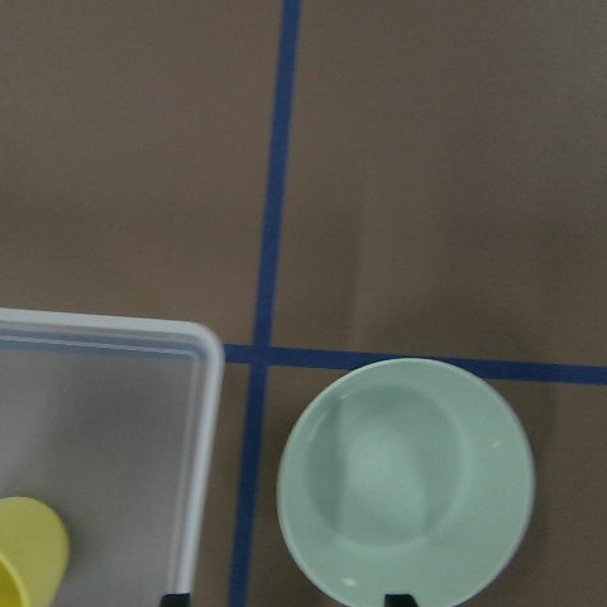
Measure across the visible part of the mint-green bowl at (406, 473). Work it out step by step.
Actual size ≈ 12.0 cm
Edges: (278, 483), (533, 483)
Apparent size = 533 − 278 = 255 px
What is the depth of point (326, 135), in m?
0.322
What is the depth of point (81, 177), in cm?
31.9
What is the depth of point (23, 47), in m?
0.321
